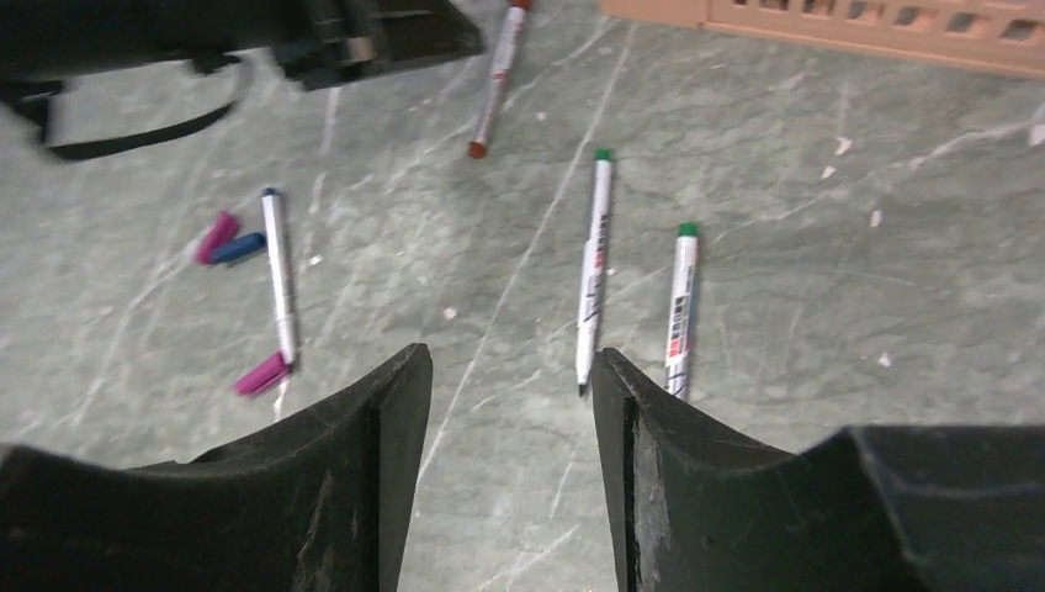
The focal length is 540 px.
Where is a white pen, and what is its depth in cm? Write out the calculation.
Pixel: (593, 271)
Edge pixels: (582, 396), (603, 149)
Span in pixels = √((603 - 582)² + (396 - 149)²) = 248 px
Physical span ≈ 13.6 cm
Distance from the camera = focal length × physical span / span in pixels = 540 × 13.6 / 248 = 29.6 cm
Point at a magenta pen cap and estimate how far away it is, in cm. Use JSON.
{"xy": [270, 373], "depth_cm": 34.5}
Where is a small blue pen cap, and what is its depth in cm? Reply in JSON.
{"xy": [240, 247], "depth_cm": 37.7}
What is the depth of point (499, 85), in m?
0.332
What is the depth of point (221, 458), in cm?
7.7
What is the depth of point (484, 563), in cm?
28.1
